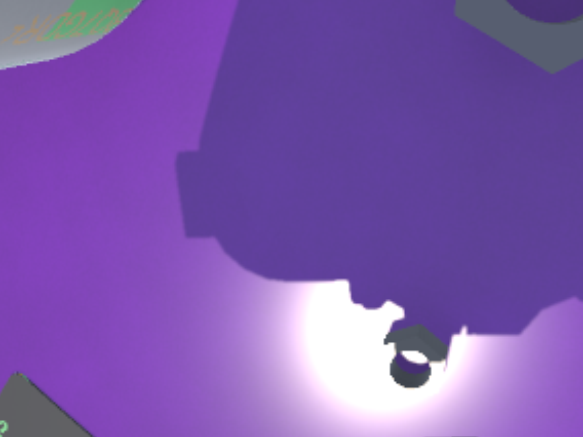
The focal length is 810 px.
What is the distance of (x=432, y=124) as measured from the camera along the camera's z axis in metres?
0.150

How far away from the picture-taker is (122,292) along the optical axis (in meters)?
0.177

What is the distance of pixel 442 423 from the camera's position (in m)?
0.165

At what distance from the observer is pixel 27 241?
180 mm

